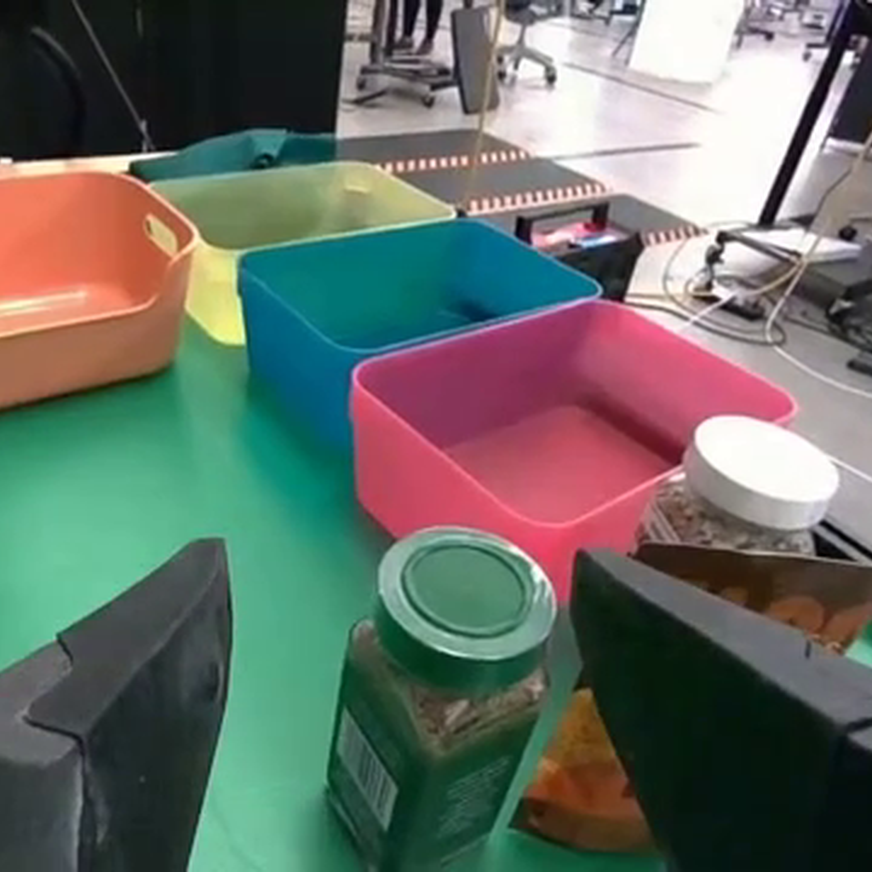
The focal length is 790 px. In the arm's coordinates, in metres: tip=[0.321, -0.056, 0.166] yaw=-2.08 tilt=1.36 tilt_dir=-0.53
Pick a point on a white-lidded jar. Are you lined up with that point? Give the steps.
White-lidded jar: pixel (742, 485)
Spot straight below the gripper: below the picture
Error right in the picture ≈ 0.119 m
Error up in the picture ≈ 0.116 m
Picture right, in the arm's axes = (cos(yaw), sin(yaw)) = (cos(-2.08), sin(-2.08)) = (-0.487, -0.873)
Picture up, in the arm's axes = (-sin(yaw), cos(yaw)) = (0.873, -0.487)
Move = error right × picture right + error up × picture up = 0.119 × (-0.487, -0.873) + 0.116 × (0.873, -0.487) = (0.043, -0.160) m
New position = tip + move = (0.321, -0.056) + (0.043, -0.160) = (0.364, -0.216) m
Distance to move = √(0.043² + (-0.160)²) = 0.166 m
Lined up (within 0.02 m)? 0.166 ≥ 0.02, so no
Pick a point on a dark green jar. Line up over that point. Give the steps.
Dark green jar: pixel (434, 703)
Spot straight below the gripper: below the picture
Error right in the picture ≈ 0.019 m
Error up in the picture ≈ 0.045 m
Picture right, in the arm's axes = (cos(yaw), sin(yaw)) = (cos(-2.08), sin(-2.08)) = (-0.487, -0.873)
Picture up, in the arm's axes = (-sin(yaw), cos(yaw)) = (0.873, -0.487)
Move = error right × picture right + error up × picture up = 0.019 × (-0.487, -0.873) + 0.045 × (0.873, -0.487) = (0.030, -0.039) m
New position = tip + move = (0.321, -0.056) + (0.030, -0.039) = (0.351, -0.095) m
Distance to move = √(0.030² + (-0.039)²) = 0.049 m
Lined up already (within 0.02 m)? 0.049 ≥ 0.02, so no
